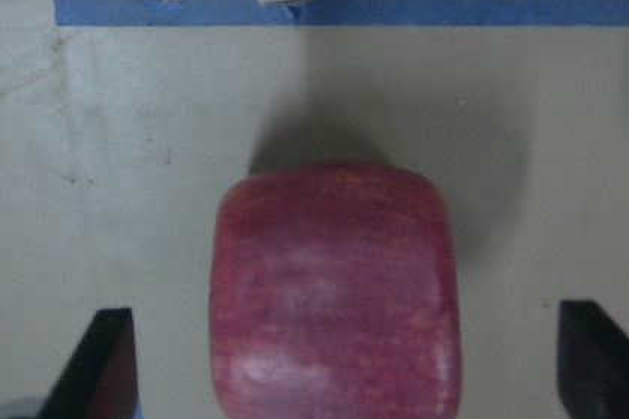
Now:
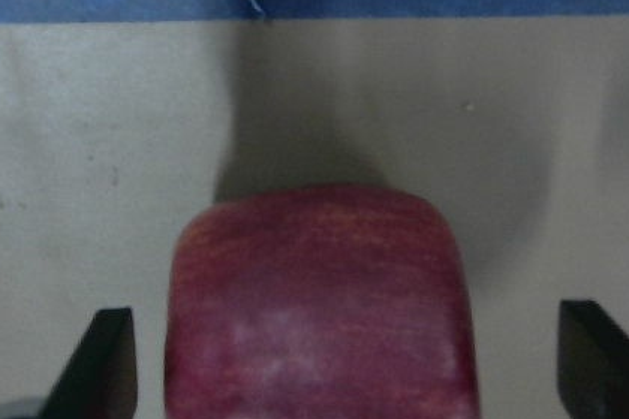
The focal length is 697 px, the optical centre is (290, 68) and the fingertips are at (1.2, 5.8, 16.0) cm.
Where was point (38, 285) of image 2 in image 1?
[98, 253]
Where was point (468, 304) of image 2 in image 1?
[453, 251]
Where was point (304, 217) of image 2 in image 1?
[323, 179]
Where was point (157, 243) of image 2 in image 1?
[200, 217]
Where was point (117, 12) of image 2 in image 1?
[177, 18]
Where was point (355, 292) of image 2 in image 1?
[361, 232]
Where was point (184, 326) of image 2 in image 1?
[226, 257]
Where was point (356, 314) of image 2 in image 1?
[361, 248]
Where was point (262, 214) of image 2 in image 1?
[289, 178]
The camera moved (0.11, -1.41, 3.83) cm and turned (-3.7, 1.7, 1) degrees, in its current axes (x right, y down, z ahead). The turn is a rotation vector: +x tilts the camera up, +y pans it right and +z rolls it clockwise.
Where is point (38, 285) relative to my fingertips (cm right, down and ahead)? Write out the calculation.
Match in image 1: (98, 253)
Lens distortion: small
With the camera's turn undone = (98, 253) rotated by (3.7, -1.7, -1) degrees = (81, 210)
Disparity in y = 210 - 285 = -75 px
Pixels from centre = 210 - 68 = 142 px
Depth = (focal length × move down - pixels from centre × move ahead) / disparity = (697 × (-1.41) - 142 × 3.83) / (-75) = (-982.77 - 543.86) / (-75) = -1526.63 / (-75) = 20.4 cm
Right of the camera = (x - centre x) × depth / focal length = (38 - 290) × 20.4 / 697 = -7.4 cm
Down from the camera = (y - centre y) × depth / focal length = (285 - 68) × 20.4 / 697 = 6.4 cm
From the fingertips = (right, down, depth) - fingertips = (-7.4, 6.4, 20.4) - (1.2, 5.8, 16.0) = (-8.6, 0.6, 4.4) cm
Between the fingers? no
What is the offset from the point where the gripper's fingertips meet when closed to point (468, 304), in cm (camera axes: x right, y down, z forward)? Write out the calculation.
Match in image 1: (453, 251)
Lens distortion: small
With the camera's turn undone = (453, 251) rotated by (3.7, -1.7, -1) degrees = (432, 200)
Disparity in y = 200 - 304 = -104 px
Pixels from centre = 200 - 68 = 132 px
Depth = (focal length × move down - pixels from centre × move ahead) / disparity = (697 × (-1.41) - 132 × 3.83) / (-104) = (-982.77 - 505.56) / (-104) = -1488.33 / (-104) = 14.3 cm
Right of the camera = (x - centre x) × depth / focal length = (468 - 290) × 14.3 / 697 = 3.7 cm
Down from the camera = (y - centre y) × depth / focal length = (304 - 68) × 14.3 / 697 = 4.8 cm
From the fingertips = (right, down, depth) - fingertips = (3.7, 4.8, 14.3) - (1.2, 5.8, 16.0) = (2.5, -1.0, -1.7) cm
Between the fingers? maybe
